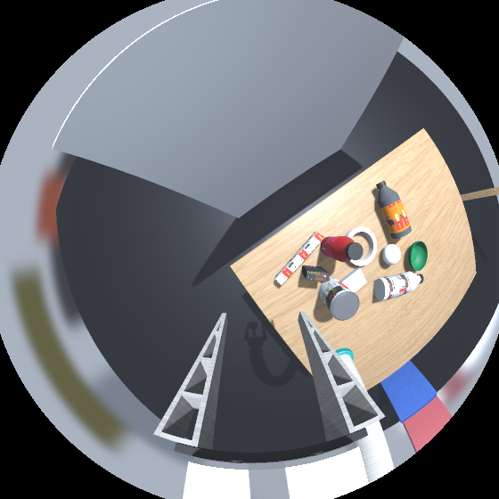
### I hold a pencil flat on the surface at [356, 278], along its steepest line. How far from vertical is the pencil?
approx. 89°

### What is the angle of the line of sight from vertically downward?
approx. 12°

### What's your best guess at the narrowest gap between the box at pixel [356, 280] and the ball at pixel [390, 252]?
approx. 7 centimeters

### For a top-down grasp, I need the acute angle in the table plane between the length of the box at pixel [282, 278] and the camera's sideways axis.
approx. 49°

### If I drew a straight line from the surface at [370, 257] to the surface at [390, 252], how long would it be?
approx. 6 centimeters

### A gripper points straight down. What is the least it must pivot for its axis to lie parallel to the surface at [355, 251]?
approx. 90°

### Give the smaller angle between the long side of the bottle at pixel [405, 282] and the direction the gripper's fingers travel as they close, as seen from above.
approx. 6°

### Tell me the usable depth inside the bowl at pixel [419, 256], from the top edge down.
approx. 3 centimeters

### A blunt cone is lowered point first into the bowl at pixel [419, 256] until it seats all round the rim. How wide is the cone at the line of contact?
approx. 9 centimeters

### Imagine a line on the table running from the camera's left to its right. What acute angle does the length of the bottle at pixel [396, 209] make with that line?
approx. 63°

